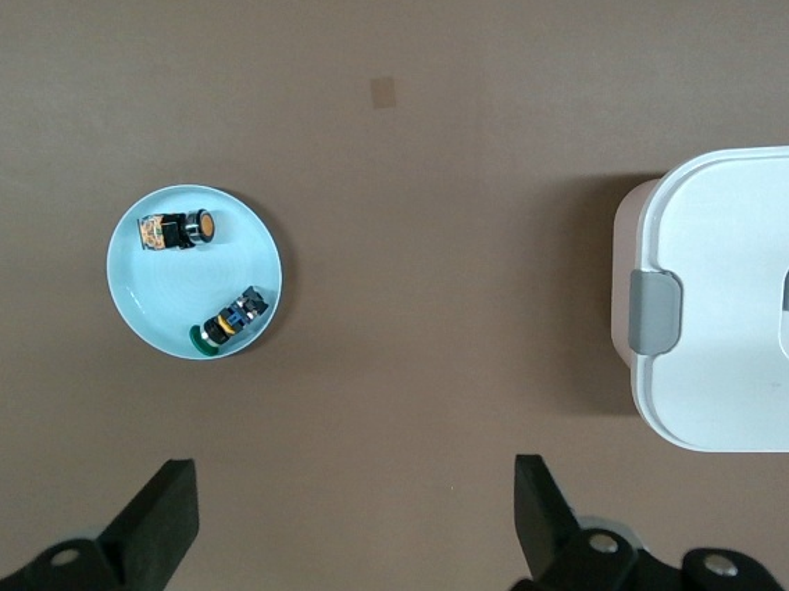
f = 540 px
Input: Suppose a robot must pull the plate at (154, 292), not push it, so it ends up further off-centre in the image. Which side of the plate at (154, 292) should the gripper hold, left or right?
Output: Left.
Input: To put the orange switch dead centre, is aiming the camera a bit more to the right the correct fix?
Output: No.
